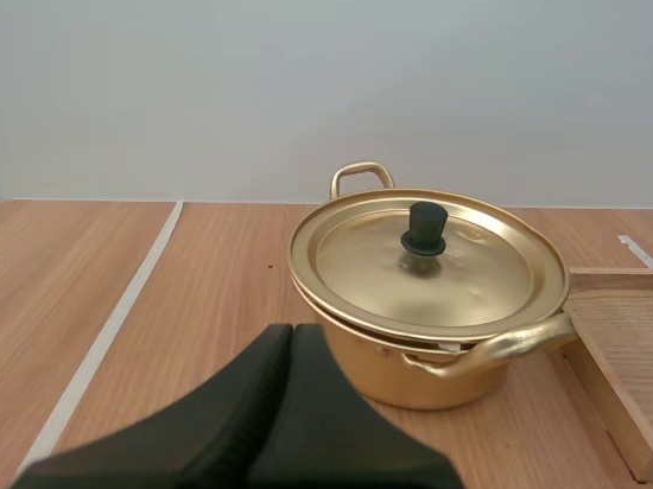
Estimate the distance that separates the point at column 437, row 179 and the gold pot near column 431, row 302. (in centimetres) Reply in plain English. 26.3 centimetres
which one closer to camera, the black knob near column 424, row 228 or the point at column 348, row 171? Reply in plain English. the black knob near column 424, row 228
Estimate the camera's range to the gold pot near column 431, row 302. (in centimetres) Reply in plain English. The gold pot near column 431, row 302 sits about 24.8 centimetres away.
which is nearer, the point at column 32, row 29 or the point at column 598, row 349
Reply in plain English. Should be the point at column 598, row 349.
Depth-wise, which is further back, the point at column 59, row 278 or the point at column 437, row 179? Reply in plain English. The point at column 437, row 179 sits farther back.
Quick one: depth of the point at column 366, row 185 (centimetres)? Reply in plain English. 48.8 centimetres from the camera.
From this vantage point, how far off is the point at column 134, row 375 (centimetres)? Reply in plain English. About 29.9 centimetres from the camera.
